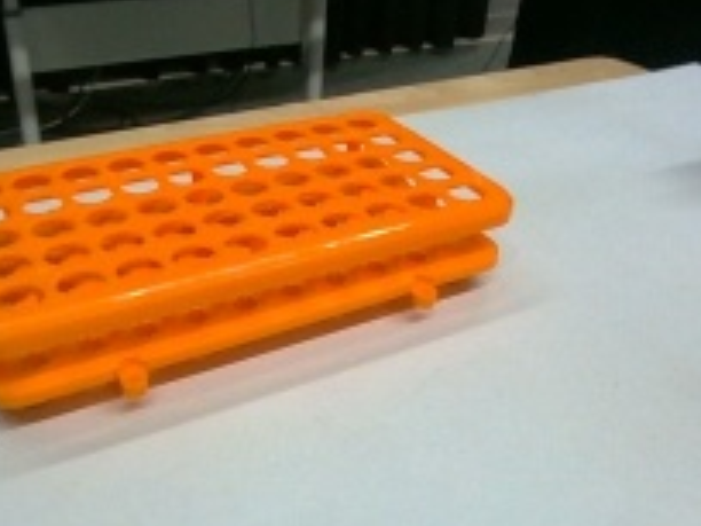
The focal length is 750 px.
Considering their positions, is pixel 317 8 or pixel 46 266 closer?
pixel 46 266

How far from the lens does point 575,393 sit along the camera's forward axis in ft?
1.039

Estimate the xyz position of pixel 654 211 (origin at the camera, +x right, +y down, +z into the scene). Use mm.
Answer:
(179, -31, 461)

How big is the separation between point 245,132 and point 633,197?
243 mm

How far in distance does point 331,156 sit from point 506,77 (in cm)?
38.6

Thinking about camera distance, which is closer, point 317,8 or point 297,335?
point 297,335

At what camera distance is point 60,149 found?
51.2cm

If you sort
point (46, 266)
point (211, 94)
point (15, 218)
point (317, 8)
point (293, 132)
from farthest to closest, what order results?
point (211, 94), point (317, 8), point (293, 132), point (15, 218), point (46, 266)

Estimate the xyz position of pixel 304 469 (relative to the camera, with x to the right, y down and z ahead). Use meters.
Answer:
(-0.017, 0.073, 0.268)

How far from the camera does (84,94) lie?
2102mm

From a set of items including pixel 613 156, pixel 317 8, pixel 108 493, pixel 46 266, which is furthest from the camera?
pixel 317 8

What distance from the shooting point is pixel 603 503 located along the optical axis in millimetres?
269

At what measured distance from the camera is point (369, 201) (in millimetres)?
342

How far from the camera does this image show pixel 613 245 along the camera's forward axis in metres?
0.423

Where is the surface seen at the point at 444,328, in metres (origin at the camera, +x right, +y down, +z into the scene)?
(0.042, 0.029, 0.346)

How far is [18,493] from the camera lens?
0.807ft

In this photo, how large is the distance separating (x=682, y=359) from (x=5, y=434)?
28.2cm

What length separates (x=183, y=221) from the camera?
1.033 ft

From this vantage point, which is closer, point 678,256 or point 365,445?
point 365,445

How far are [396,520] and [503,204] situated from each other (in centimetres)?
15.9

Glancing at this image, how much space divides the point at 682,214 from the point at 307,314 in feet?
0.856

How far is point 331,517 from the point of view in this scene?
25.3cm

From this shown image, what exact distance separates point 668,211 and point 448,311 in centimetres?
18.4
